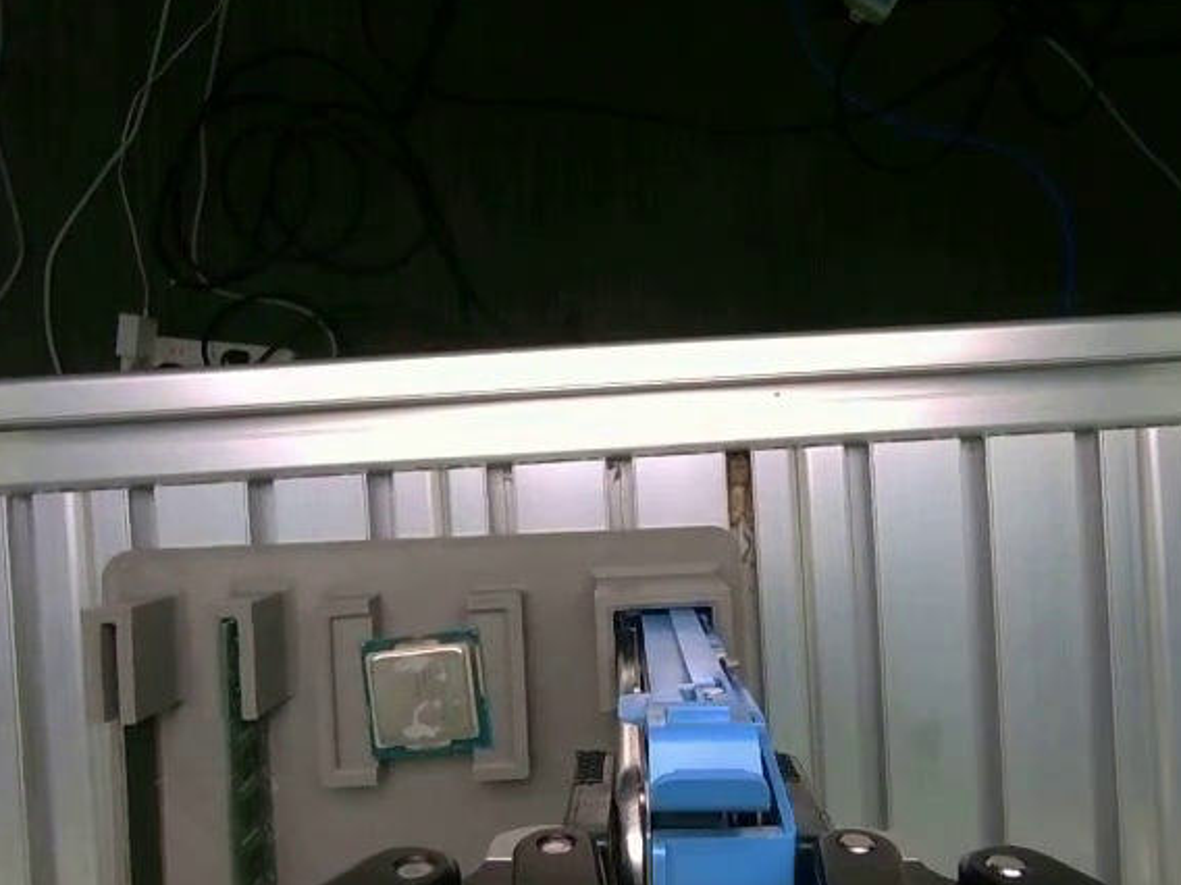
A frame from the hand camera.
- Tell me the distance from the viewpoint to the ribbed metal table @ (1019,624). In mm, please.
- roughly 279 mm
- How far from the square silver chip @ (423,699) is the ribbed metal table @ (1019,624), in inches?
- roughly 7.8 in
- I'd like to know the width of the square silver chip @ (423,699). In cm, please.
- roughly 3.6 cm
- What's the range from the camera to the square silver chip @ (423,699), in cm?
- roughly 25.3 cm
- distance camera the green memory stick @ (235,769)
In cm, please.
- roughly 24.3 cm
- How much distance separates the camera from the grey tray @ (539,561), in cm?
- roughly 26.7 cm
